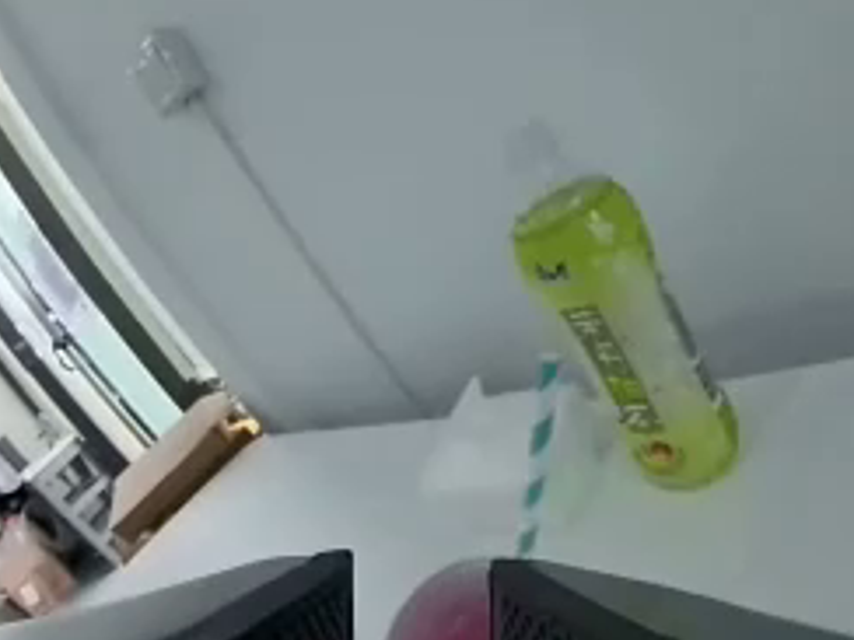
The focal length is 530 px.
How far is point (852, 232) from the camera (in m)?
0.340
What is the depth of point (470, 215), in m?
0.508
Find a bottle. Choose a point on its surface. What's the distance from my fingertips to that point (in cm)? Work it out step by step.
Where the fingertips would meet: pixel (386, 544), depth ~ 10.7 cm
Bottle: pixel (582, 246), depth ~ 22.5 cm
Ahead = object depth - fingertip depth = 22.5 - 10.7 = 11.8 cm
Right of the fingertips ~ 7.9 cm
Down from the fingertips ~ -7.5 cm
Total distance = sqrt(ahead**2 + right**2 + down**2) = sqrt(11.8**2 + 7.9**2 + (-7.5)**2) = 16.1 cm
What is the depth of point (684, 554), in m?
0.239
